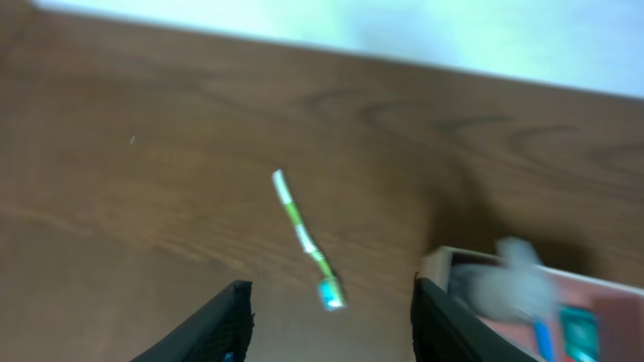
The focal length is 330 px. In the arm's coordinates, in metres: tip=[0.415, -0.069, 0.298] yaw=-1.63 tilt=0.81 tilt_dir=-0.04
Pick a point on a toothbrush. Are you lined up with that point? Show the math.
Toothbrush: pixel (329, 288)
Spot straight below the gripper: (328, 301)
Gap right in the picture ≈ 0.001 m
Gap up in the picture ≈ 0.015 m
Picture right, in the arm's axes = (cos(yaw), sin(yaw)) = (cos(-1.63), sin(-1.63)) = (-0.059, -0.998)
Picture up, in the arm's axes = (-sin(yaw), cos(yaw)) = (0.998, -0.059)
Move = gap right · picture right + gap up · picture up = 0.001 · (-0.059, -0.998) + 0.015 · (0.998, -0.059) = (0.015, -0.002) m
Goal = tip + move = (0.415, -0.069) + (0.015, -0.002) = (0.430, -0.071) m
Distance to move = √(0.015² + (-0.002)²) = 0.015 m
Lined up (within 0.02 m)? 0.015 < 0.02, so yes
